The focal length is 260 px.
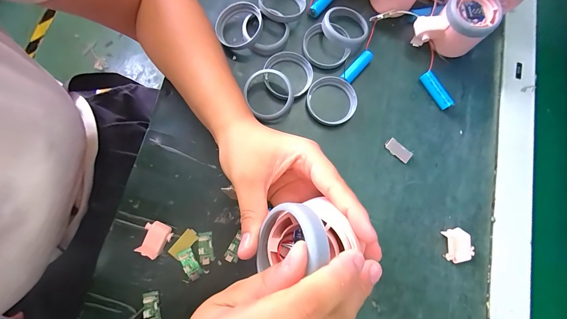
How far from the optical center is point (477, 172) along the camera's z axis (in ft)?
0.999

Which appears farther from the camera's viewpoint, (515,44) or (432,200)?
(515,44)

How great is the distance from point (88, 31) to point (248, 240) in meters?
1.333

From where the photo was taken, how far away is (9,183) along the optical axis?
0.185 meters

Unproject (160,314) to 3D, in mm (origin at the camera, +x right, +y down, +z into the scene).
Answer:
(-122, 154, 263)

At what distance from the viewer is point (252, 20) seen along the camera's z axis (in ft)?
1.088

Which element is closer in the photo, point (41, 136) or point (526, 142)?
point (41, 136)

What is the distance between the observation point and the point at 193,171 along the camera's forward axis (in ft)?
0.969

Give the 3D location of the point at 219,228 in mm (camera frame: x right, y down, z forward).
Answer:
(-69, 74, 282)

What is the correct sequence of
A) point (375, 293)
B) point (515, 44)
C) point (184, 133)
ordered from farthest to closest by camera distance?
point (515, 44), point (184, 133), point (375, 293)

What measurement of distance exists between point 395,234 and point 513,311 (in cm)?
14.3

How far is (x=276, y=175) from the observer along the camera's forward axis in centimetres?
19.7

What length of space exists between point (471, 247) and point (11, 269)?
0.406m

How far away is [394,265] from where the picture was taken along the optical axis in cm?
28.1

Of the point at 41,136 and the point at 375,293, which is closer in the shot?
the point at 41,136

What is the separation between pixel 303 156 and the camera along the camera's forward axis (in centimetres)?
19.0

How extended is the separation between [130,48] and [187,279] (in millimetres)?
1192

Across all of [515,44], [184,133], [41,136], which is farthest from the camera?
[515,44]

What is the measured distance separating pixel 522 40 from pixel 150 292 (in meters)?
0.541

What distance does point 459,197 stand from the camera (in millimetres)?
300

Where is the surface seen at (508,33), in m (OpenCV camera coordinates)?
(0.309, -0.173, 0.362)

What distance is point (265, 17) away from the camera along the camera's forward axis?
0.326m

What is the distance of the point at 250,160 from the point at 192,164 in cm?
13.0
